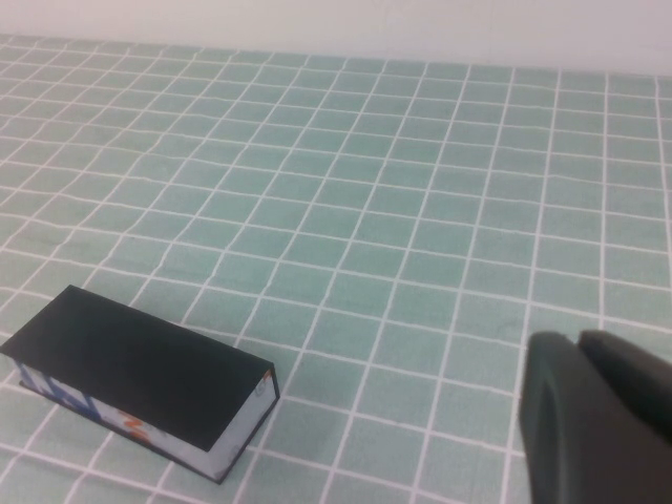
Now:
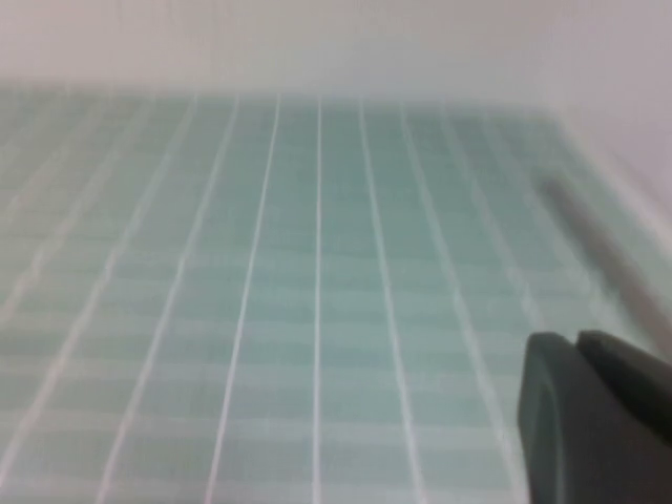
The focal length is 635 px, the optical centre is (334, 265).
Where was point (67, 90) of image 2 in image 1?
[348, 70]
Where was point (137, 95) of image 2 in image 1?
[412, 74]
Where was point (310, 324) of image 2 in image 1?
hidden
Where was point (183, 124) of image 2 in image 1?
[458, 114]
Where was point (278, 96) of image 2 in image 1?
[562, 73]
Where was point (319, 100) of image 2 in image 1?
[610, 77]
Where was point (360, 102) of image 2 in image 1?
[660, 80]
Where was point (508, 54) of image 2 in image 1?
out of view
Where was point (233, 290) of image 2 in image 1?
[512, 339]
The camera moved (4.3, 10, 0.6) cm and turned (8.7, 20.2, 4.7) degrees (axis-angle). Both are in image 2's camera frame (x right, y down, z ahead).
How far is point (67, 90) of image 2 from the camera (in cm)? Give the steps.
Match in image 1: (348, 70)
Lens distortion: small
With the camera's turn undone = (348, 70) rotated by (-8.7, -20.2, -4.7) degrees = (107, 173)
Disparity in y = 173 - 90 = 83 px
Pixels from centre = 173 - 265 = -92 px
Depth = (focal length * move down - pixels from centre * move ahead) / disparity = (635 * 10 - (-92) * 0.6) / 83 = (6350 - (-55.2)) / 83 = 6405.2 / 83 = 77.2 cm
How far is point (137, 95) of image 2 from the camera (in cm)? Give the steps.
Match in image 1: (412, 74)
Lens distortion: small
With the camera's turn undone = (412, 74) rotated by (-8.7, -20.2, -4.7) degrees = (174, 177)
Disparity in y = 177 - 95 = 82 px
Pixels from centre = 177 - 265 = -88 px
Depth = (focal length * move down - pixels from centre * move ahead) / disparity = (635 * 10 - (-88) * 0.6) / 82 = (6350 - (-52.8)) / 82 = 6402.8 / 82 = 78.1 cm
